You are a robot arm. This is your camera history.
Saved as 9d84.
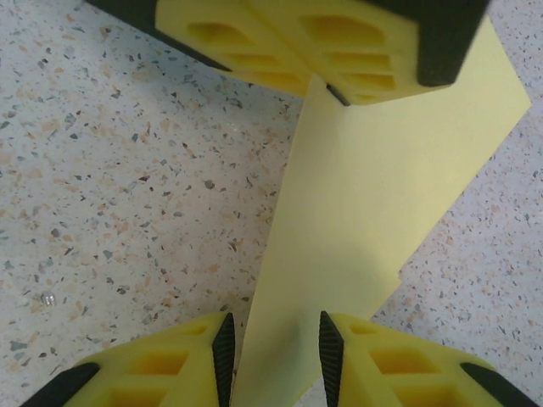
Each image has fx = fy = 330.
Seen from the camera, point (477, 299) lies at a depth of 16.2 cm.
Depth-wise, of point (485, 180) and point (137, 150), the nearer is point (137, 150).
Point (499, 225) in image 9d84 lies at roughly 18.0 cm from the camera.
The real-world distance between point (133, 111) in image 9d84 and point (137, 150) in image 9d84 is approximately 1.5 cm.
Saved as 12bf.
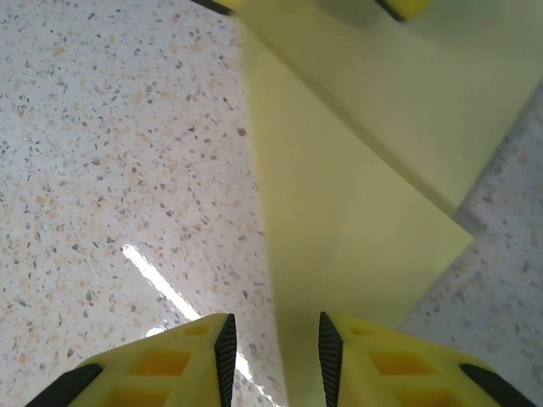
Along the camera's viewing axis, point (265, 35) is 14.6 cm out.
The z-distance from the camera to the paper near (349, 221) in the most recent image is 12.8 cm.
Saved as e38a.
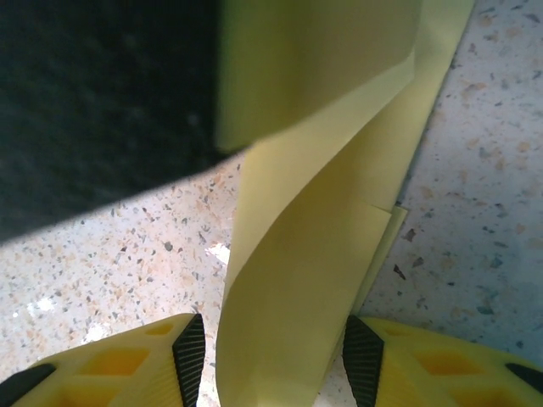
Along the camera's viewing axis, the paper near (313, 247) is 9.2 cm out.
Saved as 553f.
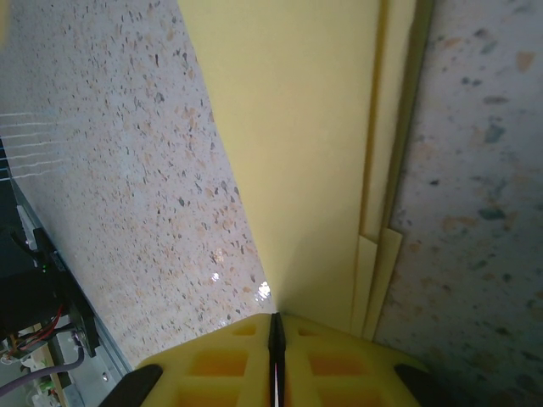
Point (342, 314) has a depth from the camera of 7.5 cm.
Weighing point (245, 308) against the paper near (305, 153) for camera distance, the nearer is the paper near (305, 153).
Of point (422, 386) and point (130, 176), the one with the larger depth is point (130, 176).
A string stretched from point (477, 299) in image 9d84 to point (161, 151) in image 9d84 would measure 16.2 cm.
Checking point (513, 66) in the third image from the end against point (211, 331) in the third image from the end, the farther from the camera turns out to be point (513, 66) in the third image from the end.
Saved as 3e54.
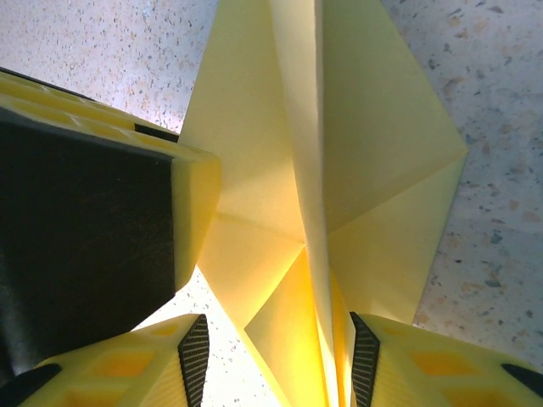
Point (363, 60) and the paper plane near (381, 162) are 3.1 cm apart.
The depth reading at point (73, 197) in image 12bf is 15.3 cm.
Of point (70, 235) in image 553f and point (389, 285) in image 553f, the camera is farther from point (70, 235) in image 553f.
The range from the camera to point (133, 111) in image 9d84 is 12.0 cm.
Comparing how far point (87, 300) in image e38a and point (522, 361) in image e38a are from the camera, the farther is point (87, 300) in image e38a.
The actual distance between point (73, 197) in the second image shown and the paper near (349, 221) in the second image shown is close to 12.5 cm.
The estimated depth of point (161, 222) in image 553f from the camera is 14.1 cm.
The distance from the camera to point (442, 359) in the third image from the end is 6.9 cm.
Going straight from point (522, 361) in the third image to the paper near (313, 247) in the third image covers 5.0 cm.
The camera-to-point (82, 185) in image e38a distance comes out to 1.7 cm.
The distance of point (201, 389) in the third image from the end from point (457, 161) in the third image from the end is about 11.0 cm.
